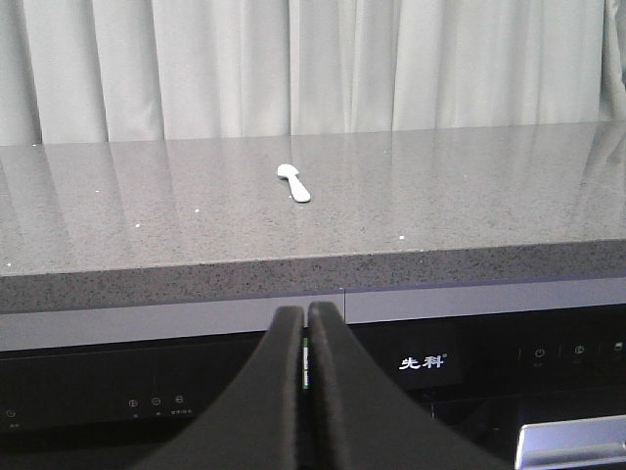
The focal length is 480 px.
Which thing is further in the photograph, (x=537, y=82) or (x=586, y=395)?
(x=537, y=82)

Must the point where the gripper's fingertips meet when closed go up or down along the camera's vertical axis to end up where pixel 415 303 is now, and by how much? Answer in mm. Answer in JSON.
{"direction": "down", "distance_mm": 61}

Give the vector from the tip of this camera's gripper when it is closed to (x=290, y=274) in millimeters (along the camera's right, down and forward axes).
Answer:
(-11, 28, 364)

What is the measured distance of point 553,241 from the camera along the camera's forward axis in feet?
1.623

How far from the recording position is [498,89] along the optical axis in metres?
1.090

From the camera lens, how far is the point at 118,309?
1.598 feet

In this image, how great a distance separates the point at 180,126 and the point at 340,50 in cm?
38.0

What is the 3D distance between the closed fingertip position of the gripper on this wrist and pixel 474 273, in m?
0.417

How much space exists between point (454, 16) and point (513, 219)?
2.169 feet

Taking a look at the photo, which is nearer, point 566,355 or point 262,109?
point 566,355

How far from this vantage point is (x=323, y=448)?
9.6 centimetres

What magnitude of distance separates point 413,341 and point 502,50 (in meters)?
0.784

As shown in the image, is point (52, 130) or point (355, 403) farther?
point (52, 130)

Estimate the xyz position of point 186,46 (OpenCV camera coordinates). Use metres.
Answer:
(-0.237, -0.347, 1.005)

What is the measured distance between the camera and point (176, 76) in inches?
40.23

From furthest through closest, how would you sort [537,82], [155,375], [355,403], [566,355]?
[537,82] → [566,355] → [155,375] → [355,403]

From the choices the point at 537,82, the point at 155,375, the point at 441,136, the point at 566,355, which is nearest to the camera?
the point at 155,375

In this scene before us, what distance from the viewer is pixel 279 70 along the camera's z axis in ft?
3.422

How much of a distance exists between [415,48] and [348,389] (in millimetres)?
1049

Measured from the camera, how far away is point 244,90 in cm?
104.3

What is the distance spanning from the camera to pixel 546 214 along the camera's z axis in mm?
567

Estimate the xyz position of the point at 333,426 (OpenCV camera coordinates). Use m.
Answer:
(0.005, 0.034, 0.080)

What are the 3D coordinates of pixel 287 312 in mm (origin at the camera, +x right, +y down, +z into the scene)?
(-4, 23, 116)

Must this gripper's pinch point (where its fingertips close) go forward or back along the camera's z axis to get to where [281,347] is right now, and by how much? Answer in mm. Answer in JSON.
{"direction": "back", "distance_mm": 25}

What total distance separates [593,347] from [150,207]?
555 millimetres

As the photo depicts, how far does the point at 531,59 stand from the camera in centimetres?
108.1

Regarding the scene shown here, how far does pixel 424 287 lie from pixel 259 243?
0.177m
